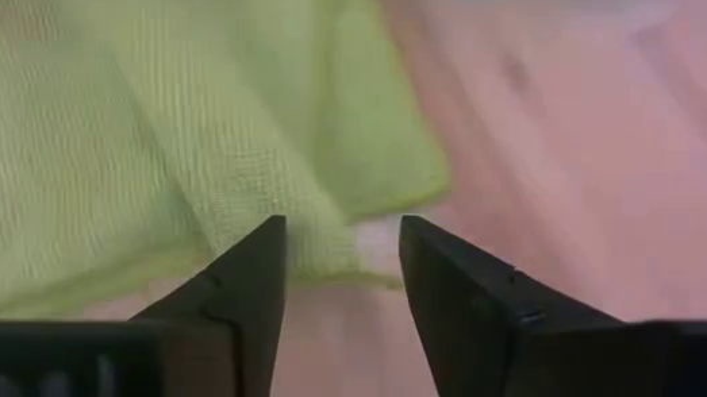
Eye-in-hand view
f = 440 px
The approach depth from the fingertips to the lime green towel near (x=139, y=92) is about 4.5 cm.
For the fingers to line up with the lime green towel, the hand should shift 6.3 cm to the left.
In the gripper's camera frame, the direction toward the lime green towel is up.
